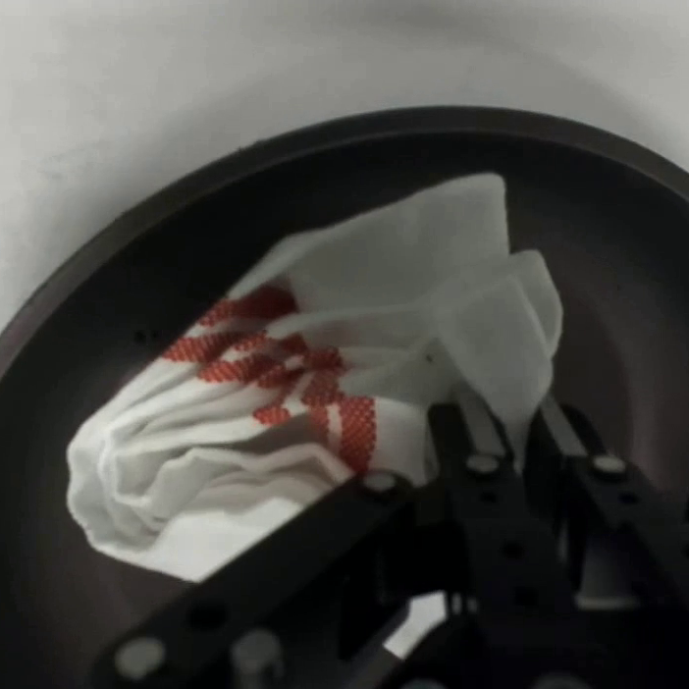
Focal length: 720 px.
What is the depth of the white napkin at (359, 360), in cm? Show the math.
Actual size: about 12.3 cm
Edges: (69, 479), (552, 282)
Size in the image = sqrt((552 - 69)^2 + (479 - 282)^2) = 522 px
Depth = focal length * actual size / size in the image = 720 * 12.3 / 522 = 17.0 cm
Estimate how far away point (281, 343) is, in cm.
16.6
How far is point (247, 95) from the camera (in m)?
0.23
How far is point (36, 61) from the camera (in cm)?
21.6
